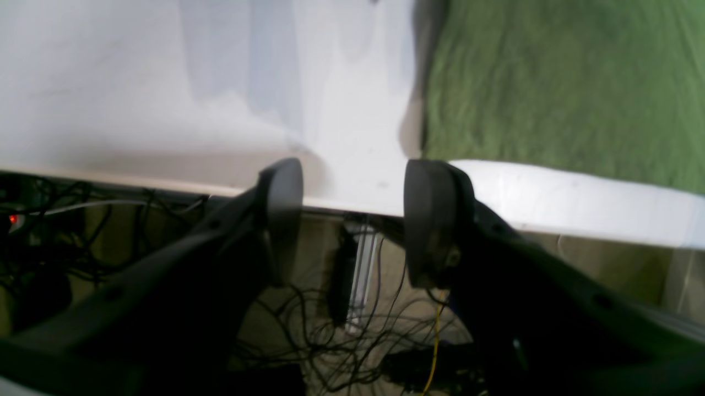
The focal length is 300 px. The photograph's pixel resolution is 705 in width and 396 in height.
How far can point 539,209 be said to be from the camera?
18.0 cm

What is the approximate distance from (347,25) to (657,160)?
0.767ft

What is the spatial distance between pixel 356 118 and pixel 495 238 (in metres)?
0.091

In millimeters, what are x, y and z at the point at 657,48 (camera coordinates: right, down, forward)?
(202, -103, 197)

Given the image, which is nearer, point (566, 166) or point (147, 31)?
point (147, 31)

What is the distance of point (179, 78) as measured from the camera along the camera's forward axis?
11.9 centimetres

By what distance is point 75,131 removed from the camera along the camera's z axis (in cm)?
11.1

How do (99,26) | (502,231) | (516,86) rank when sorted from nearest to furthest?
(502,231)
(99,26)
(516,86)

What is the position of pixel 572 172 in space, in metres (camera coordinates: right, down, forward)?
(0.133, -0.018, 0.185)

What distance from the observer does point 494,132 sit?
16.4 centimetres

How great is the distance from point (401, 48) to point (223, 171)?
0.332 ft

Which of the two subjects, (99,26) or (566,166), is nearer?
(99,26)

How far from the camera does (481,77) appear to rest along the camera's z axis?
6.20 inches

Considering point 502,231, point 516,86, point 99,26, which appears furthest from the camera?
point 516,86

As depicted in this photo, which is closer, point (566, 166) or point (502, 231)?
point (502, 231)

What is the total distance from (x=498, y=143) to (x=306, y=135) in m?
0.105

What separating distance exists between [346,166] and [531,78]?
11.9 centimetres

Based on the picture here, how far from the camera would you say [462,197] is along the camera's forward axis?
3.20 inches

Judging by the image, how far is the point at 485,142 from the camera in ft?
0.532

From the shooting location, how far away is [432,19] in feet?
0.483

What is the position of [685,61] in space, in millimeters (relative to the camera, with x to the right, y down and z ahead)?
(233, -99, 207)

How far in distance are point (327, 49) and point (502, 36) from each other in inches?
3.78

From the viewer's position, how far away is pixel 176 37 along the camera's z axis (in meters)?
0.117
